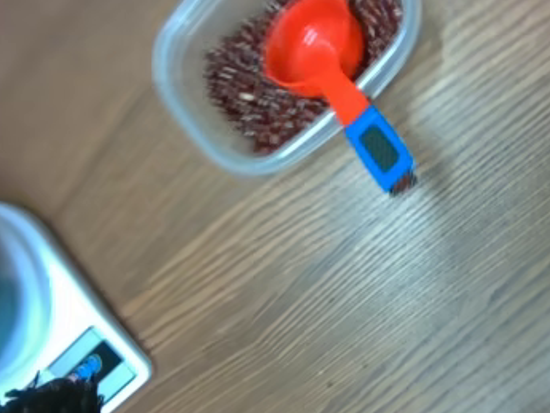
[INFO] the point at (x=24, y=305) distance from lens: 17 in
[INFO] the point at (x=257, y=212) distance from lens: 16 in
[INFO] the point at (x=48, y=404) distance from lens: 3 in
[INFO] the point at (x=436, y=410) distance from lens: 14 in
